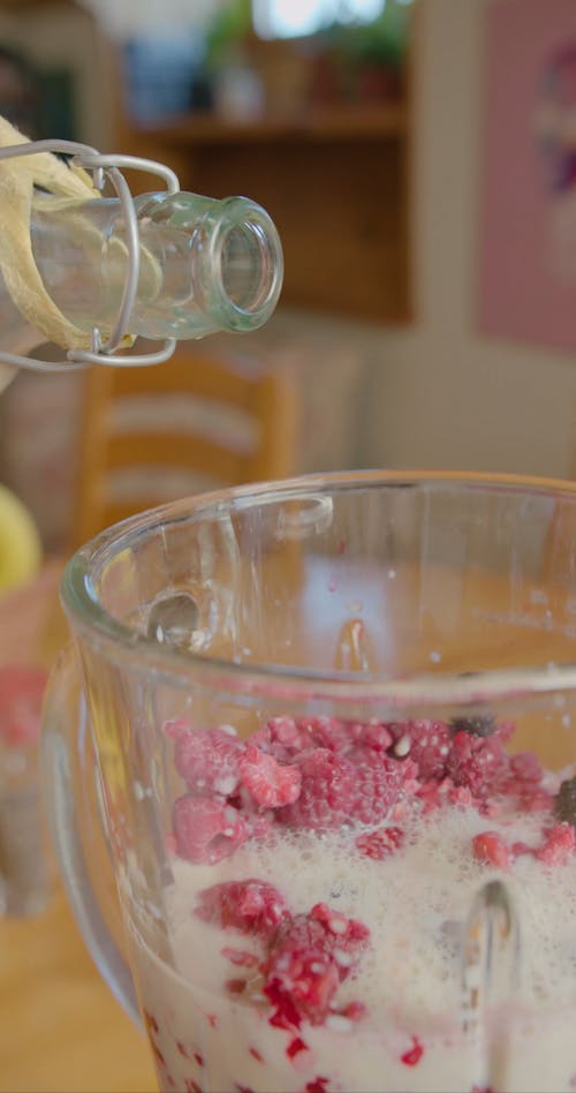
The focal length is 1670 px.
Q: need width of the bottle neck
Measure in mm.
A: 32 millimetres, roughly.
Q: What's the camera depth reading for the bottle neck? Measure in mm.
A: That's 368 millimetres.
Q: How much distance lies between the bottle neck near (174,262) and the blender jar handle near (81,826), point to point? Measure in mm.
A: 136 millimetres
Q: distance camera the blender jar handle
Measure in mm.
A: 402 millimetres from the camera.
